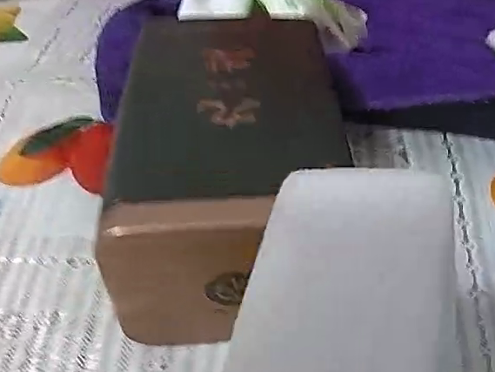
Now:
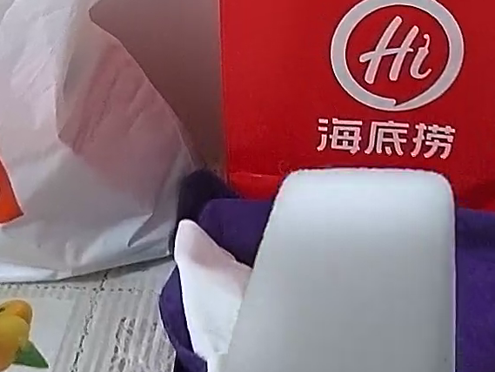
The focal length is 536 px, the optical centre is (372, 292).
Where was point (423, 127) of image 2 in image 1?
out of view
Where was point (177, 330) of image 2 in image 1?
out of view
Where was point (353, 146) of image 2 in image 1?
out of view
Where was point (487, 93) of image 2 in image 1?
out of view
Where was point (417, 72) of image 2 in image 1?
out of view
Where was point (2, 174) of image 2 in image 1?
out of view
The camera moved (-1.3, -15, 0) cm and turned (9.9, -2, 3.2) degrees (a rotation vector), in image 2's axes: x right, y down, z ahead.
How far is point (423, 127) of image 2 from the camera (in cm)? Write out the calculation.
Same point in image 1: out of view, so can't triangulate
Depth ≈ 36.0 cm
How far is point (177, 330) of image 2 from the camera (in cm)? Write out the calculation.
Same point in image 1: out of view, so can't triangulate
Depth ≈ 28.5 cm
